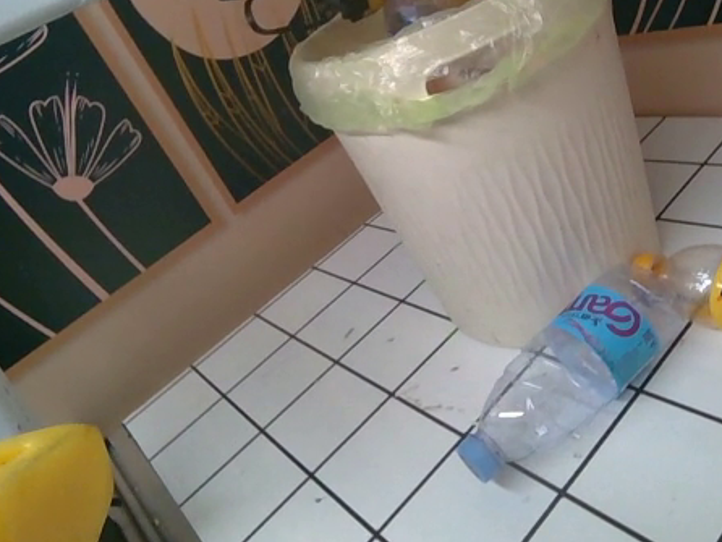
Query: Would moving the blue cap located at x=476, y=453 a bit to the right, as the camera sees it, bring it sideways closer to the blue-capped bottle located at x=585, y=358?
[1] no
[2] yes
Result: [2]
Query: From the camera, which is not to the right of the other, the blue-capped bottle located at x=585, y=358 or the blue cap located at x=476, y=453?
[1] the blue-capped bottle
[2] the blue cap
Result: [2]
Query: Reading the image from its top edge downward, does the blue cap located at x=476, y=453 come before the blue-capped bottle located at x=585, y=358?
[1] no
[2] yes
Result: [1]
